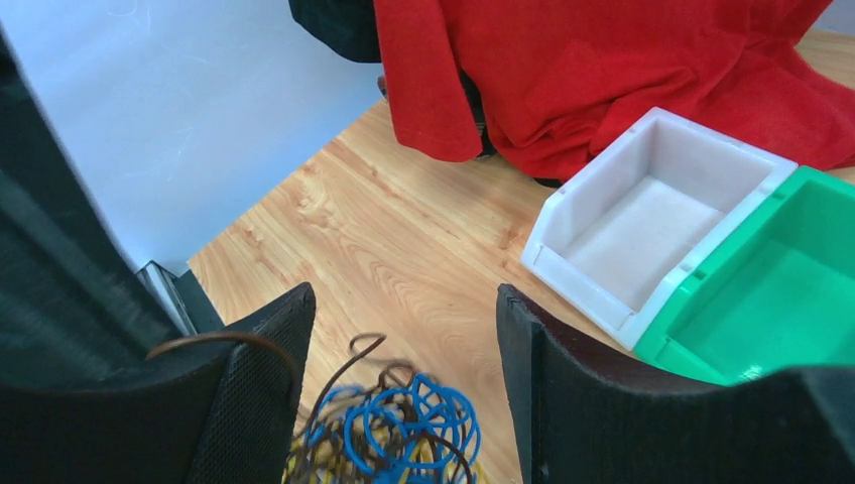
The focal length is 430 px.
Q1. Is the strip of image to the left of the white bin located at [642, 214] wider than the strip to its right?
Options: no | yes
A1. yes

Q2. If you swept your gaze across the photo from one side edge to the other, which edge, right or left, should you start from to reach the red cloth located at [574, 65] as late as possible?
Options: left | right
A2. left

